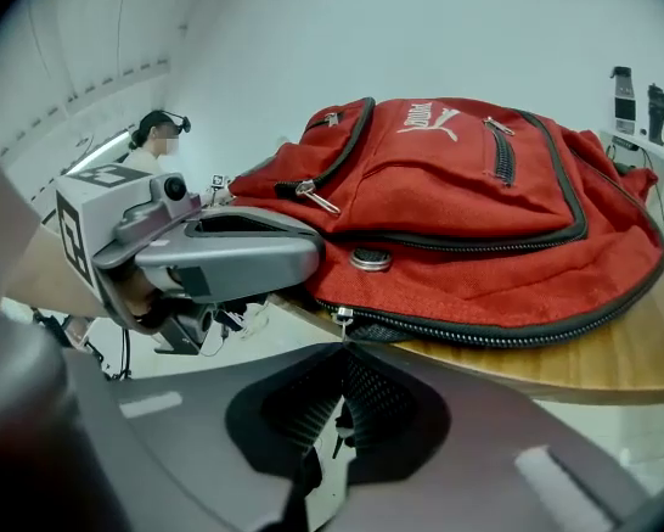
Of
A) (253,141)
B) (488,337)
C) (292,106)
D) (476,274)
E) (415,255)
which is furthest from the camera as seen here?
(253,141)

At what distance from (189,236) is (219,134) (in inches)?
88.76

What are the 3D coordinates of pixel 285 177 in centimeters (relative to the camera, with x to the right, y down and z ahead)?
(-4.6, -8.4, 16.3)

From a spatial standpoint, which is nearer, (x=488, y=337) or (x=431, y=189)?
(x=488, y=337)

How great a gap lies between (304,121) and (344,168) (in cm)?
118.5

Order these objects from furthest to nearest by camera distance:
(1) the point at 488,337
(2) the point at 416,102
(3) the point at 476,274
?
(2) the point at 416,102
(3) the point at 476,274
(1) the point at 488,337

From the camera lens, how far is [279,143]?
1.21m

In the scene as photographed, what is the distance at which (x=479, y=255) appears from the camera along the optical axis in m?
0.09

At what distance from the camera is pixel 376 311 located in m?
0.10

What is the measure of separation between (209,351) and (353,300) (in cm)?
188.5

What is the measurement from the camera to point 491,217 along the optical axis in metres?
0.08

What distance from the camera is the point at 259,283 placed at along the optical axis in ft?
0.31

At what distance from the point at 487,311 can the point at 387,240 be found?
0.243 ft

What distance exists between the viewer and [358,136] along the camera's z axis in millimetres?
158

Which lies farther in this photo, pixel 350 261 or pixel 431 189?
pixel 350 261

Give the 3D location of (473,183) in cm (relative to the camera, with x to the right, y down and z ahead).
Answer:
(8.4, -4.9, 8.6)

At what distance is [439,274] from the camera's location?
10.3cm

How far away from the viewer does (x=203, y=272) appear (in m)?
0.09

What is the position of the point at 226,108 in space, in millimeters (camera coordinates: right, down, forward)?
(-988, -1405, 1233)

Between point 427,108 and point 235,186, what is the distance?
22.7 cm

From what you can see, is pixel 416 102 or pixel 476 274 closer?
pixel 476 274

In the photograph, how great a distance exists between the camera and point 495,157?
0.08 metres

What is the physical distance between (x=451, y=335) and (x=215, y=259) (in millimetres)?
126
